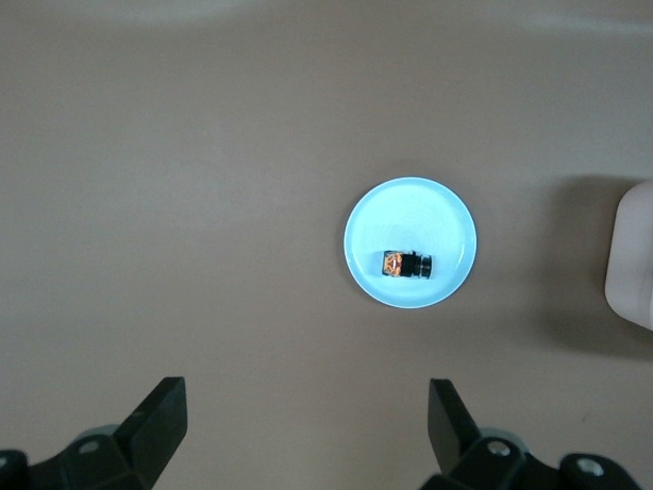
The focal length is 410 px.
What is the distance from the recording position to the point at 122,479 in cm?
8.6

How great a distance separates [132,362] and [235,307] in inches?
7.20

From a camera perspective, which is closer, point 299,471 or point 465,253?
point 465,253

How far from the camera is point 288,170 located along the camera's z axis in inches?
23.66

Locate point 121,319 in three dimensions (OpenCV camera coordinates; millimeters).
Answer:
(-310, 113, 626)

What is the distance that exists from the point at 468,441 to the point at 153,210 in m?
0.592

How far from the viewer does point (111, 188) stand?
61.7 centimetres

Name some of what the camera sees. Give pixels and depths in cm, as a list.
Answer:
- blue plate [408,204]: 58.9 cm
- box [637,257]: 50.0 cm

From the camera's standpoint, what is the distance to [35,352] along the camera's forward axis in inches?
25.05

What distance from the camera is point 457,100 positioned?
1.911 ft

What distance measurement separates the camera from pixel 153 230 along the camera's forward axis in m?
0.616

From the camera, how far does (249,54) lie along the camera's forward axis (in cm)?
59.5

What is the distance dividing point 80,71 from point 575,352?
32.98 inches

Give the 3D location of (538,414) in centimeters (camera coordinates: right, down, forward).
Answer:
(31.4, 25.0, 59.9)

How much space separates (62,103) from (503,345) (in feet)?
2.443

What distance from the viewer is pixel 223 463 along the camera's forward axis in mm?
629
